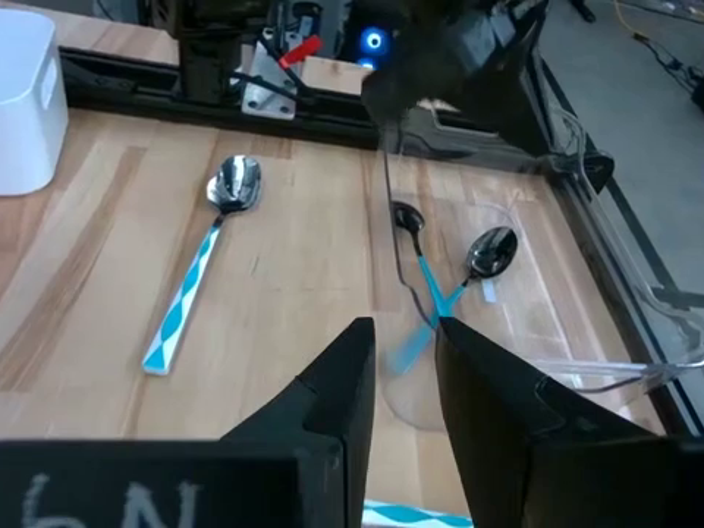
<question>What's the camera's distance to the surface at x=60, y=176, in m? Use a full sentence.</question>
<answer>The distance from the camera to the surface at x=60, y=176 is 0.387 meters.</answer>
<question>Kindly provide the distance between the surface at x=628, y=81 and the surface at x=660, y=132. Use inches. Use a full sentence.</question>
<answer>The 3D distance between the surface at x=628, y=81 and the surface at x=660, y=132 comes to 24.7 inches.</answer>
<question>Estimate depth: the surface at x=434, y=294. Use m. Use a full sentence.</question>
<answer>From the viewpoint of this photo, the surface at x=434, y=294 is 0.358 meters away.</answer>
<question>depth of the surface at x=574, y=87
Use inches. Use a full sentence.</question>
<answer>The distance from the camera to the surface at x=574, y=87 is 111.6 inches.</answer>
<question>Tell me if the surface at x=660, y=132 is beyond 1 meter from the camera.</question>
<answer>Yes.</answer>
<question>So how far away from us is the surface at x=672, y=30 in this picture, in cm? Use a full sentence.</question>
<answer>In this image, the depth of the surface at x=672, y=30 is roughly 395.1 centimeters.</answer>
